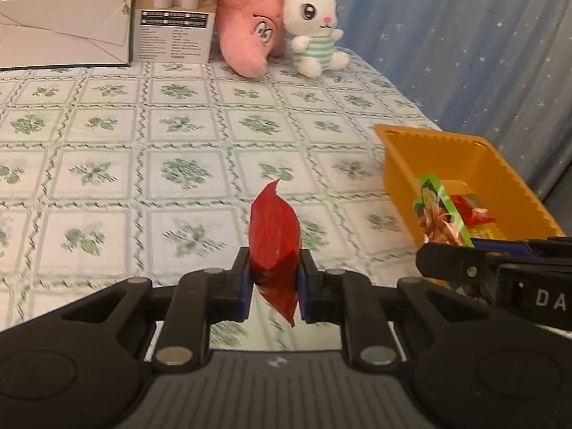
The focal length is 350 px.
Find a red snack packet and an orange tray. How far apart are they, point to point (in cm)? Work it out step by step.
Red snack packet: at (274, 222), depth ≈ 13.5 cm
Orange tray: at (466, 164), depth ≈ 45.3 cm
Difference in the image plane ≈ 27.7 cm
Depth difference = 45.3 − 13.5 = 31.8 cm
Total distance = √(difference in the image plane² + depth difference²) = √(27.7² + 31.8²) = 42.2 cm
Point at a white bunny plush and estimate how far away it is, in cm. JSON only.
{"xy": [310, 16], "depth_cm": 54.1}
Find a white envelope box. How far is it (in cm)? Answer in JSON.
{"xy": [58, 20], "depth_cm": 41.7}
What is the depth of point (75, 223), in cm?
27.2
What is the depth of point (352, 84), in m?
0.63
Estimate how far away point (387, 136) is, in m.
0.39
